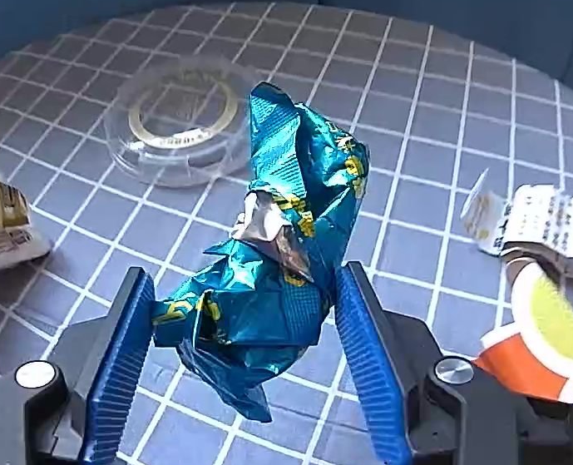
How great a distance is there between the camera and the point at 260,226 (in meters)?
0.119

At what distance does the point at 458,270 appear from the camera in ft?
0.655

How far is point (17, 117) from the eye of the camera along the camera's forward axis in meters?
0.273

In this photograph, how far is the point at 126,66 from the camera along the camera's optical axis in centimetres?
29.4

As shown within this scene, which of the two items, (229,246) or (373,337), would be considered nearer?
(373,337)

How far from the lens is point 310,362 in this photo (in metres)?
0.182

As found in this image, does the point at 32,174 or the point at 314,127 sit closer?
the point at 314,127

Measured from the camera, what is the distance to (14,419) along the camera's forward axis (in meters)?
0.066

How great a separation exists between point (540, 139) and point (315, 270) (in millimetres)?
176

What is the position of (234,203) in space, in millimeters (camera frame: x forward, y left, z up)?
(227, 23, 13)

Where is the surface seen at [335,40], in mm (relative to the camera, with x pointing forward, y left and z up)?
(294, -31, 115)

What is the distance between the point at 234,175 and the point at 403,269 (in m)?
0.089

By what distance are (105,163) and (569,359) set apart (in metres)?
0.222

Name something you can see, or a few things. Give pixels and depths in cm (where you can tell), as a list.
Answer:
- gold ring (183, 121)
- yellow-green lid (550, 338): 14.1 cm
- crushed white printed carton (543, 227): 18.6 cm

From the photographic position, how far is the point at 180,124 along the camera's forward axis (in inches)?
10.20

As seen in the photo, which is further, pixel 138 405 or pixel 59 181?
pixel 59 181

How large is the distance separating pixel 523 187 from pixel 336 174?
113 mm

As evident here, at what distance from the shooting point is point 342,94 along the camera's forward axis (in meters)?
0.266
